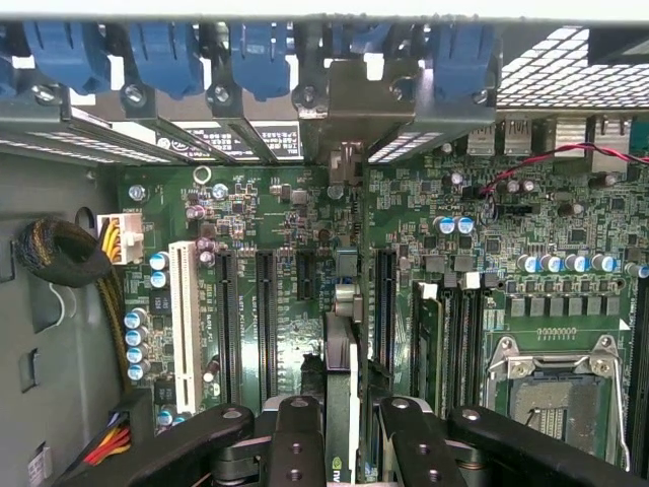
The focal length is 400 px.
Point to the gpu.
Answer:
(343, 340)

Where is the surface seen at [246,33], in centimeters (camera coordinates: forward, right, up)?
(7.7, -1.5, 4.1)

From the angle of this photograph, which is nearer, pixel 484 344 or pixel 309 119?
pixel 309 119

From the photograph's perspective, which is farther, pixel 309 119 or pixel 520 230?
pixel 520 230

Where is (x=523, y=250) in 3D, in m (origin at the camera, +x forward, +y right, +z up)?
(0.210, 0.106, -0.001)

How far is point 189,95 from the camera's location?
0.089 metres

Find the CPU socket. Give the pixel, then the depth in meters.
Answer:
[553, 397], 0.217 meters

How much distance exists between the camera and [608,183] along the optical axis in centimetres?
19.7

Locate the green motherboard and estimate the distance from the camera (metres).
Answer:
(273, 202), 0.204 metres

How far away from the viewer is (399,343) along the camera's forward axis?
212 millimetres

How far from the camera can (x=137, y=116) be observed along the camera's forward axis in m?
0.094

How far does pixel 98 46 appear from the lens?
8.3 centimetres

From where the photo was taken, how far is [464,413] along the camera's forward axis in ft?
0.332

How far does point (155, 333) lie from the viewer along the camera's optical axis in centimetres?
20.7

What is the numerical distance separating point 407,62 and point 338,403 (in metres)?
0.103

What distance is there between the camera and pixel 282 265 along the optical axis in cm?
20.7

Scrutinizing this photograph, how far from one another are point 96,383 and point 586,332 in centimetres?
25.5

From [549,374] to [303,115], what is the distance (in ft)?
0.663

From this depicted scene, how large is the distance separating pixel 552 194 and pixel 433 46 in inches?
6.26

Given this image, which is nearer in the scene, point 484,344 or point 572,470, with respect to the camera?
point 572,470
